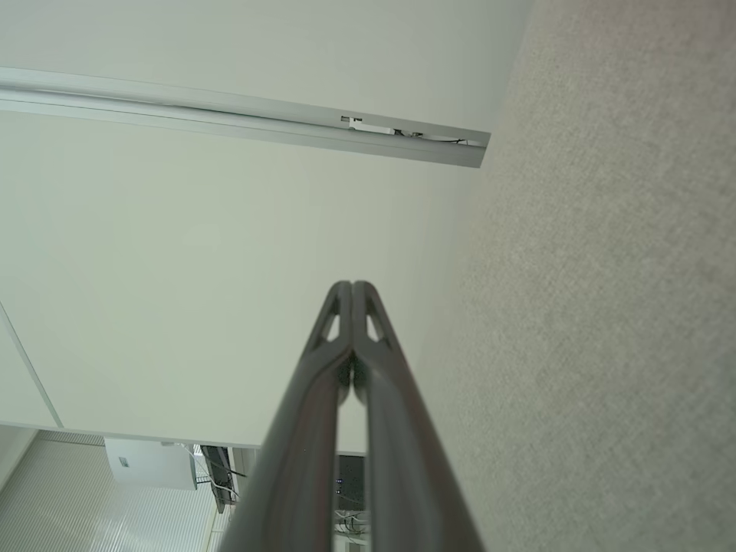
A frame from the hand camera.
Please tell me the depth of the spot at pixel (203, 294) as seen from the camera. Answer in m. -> 0.855 meters
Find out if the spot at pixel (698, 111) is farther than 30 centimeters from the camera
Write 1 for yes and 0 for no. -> 0
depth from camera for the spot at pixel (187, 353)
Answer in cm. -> 96.6 centimeters
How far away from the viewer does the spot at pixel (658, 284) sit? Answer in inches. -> 6.0 inches
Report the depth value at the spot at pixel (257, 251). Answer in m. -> 0.792 meters
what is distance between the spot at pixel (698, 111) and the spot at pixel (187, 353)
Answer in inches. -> 41.4 inches
